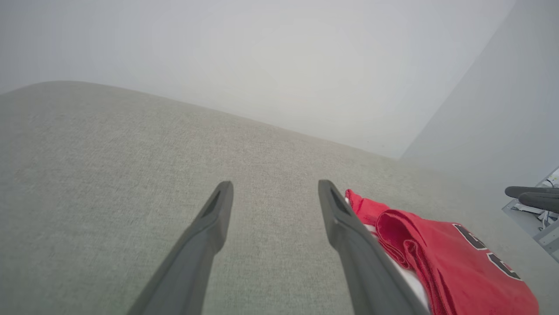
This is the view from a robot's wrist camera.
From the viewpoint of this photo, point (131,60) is 518 mm away.
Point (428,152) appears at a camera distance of 796 mm.
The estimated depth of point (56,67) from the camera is 504 mm.
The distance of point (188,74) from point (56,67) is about 324 mm.
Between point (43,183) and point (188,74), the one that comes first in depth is point (43,183).
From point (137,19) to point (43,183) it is 450 mm.
